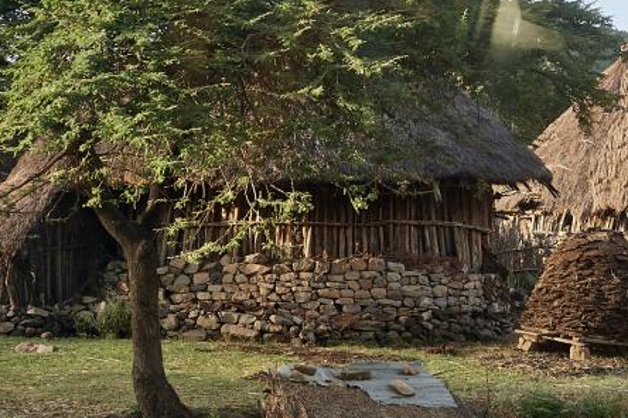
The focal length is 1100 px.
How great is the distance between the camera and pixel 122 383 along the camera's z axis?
10.2 meters

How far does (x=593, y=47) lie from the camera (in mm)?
10148

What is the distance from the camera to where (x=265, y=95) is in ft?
27.2

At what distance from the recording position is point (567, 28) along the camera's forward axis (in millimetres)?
10101

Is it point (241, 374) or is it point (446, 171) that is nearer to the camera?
point (241, 374)

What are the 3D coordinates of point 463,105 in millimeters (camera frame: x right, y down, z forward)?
(2001, -1386, 14753)

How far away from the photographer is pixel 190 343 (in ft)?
44.1

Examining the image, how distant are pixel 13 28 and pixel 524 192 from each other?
47.4 ft

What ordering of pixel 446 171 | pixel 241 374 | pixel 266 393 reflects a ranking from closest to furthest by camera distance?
pixel 266 393 → pixel 241 374 → pixel 446 171

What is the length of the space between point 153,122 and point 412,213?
711 cm

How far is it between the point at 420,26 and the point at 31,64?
3.16m

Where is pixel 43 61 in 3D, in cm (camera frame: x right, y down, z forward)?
(-184, -100, 759)

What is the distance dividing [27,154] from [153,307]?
3491 mm

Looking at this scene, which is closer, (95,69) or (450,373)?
(95,69)

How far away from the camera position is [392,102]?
339 inches

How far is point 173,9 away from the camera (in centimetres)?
785

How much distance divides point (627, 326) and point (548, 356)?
0.97 m

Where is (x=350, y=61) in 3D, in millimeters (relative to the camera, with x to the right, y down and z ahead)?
(248, -1002, 7539)

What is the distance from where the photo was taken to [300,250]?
13837 mm

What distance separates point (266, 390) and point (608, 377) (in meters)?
4.09

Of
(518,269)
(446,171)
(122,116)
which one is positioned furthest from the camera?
(518,269)

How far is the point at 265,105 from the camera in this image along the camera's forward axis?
8344 mm

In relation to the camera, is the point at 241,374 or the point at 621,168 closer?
the point at 241,374
